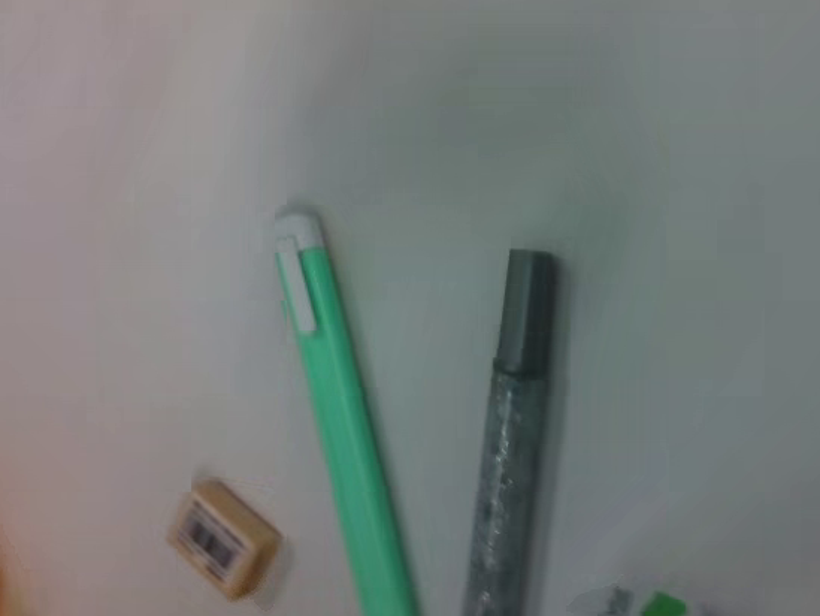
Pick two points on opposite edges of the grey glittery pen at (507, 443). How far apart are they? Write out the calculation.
Physical size ≈ 1.6 cm
Edges: (484, 441), (545, 448)
Size in pixels = √((545 − 484)² + (448 − 441)²) = 61 px
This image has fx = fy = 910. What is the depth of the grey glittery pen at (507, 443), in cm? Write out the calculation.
Distance = focal length × physical size ÷ size in pixels = 910 × 1.6 ÷ 61 = 23.9 cm
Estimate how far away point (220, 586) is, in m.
0.278
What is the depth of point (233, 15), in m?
0.297
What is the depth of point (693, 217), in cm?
22.9
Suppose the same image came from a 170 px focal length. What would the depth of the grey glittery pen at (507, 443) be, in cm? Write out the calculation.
Distance = focal length × physical size ÷ size in pixels = 170 × 1.6 ÷ 61 = 4.5 cm
